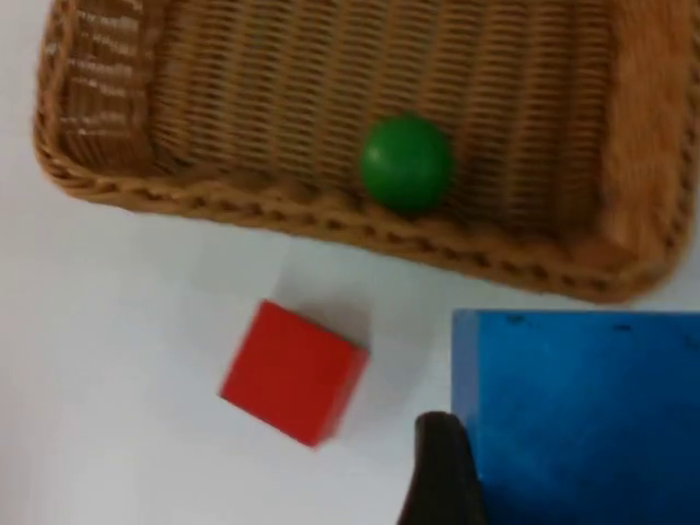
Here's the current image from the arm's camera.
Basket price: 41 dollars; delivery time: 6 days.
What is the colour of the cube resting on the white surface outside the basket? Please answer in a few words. Bright red
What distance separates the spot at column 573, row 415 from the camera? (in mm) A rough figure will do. 101
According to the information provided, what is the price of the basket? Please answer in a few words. 41 dollars
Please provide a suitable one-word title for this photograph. Shapes
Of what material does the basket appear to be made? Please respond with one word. Wicker
